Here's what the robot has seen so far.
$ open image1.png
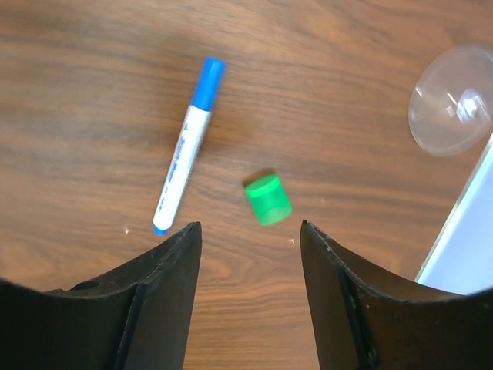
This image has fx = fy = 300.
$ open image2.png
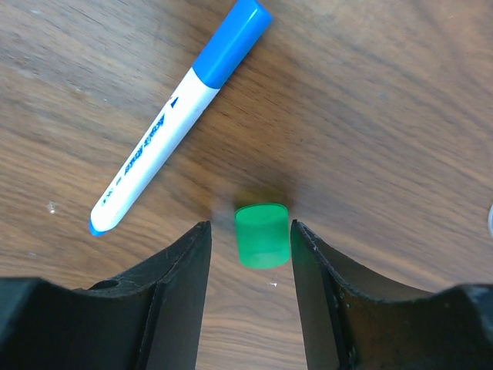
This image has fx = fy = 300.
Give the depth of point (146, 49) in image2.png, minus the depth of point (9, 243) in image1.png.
-3.7 in

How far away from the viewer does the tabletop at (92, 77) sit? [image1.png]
6.8 in

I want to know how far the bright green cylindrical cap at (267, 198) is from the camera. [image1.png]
8.4 in

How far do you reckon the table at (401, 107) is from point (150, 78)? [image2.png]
4.0 in

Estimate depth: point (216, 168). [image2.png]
5.4 in

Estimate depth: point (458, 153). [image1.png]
10.1 in

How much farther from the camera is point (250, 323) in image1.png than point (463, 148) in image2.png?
5.7 in

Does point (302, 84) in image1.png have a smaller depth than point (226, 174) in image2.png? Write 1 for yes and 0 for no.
0

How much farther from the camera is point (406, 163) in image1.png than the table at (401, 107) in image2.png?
4.8 in

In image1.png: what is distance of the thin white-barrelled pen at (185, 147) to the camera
7.5 in

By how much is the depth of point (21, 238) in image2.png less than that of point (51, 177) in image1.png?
1.3 in

